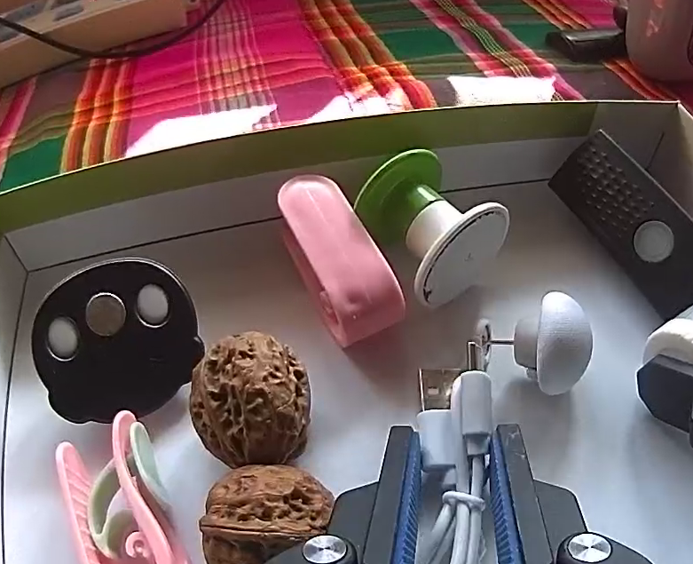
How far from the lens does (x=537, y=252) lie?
0.166 m

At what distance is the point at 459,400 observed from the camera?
0.123 m

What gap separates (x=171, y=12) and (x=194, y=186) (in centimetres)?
18.0

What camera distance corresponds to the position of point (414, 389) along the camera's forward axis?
0.139 m

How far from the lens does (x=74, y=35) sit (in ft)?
0.864

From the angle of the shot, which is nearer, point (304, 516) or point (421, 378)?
point (304, 516)

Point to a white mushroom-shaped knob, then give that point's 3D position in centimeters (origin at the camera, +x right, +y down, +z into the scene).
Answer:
(554, 345), at (4.8, 1.5, 12.1)

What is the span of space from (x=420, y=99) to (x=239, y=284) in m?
0.114

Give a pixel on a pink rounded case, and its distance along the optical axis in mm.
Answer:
[338, 260], 137 mm

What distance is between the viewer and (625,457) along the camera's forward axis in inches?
4.84

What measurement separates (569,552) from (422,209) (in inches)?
3.76

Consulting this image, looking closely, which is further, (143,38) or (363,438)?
(143,38)

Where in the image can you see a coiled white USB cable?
(452, 500)

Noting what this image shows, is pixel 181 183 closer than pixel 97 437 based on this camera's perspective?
No

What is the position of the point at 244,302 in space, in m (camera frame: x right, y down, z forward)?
(-0.030, 0.006, 0.158)

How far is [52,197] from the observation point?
0.149 meters

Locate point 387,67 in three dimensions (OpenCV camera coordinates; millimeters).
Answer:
(16, -100, 242)

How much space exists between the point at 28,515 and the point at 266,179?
0.118 meters

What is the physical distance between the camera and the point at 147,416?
136mm

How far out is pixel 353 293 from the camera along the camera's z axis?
134 millimetres
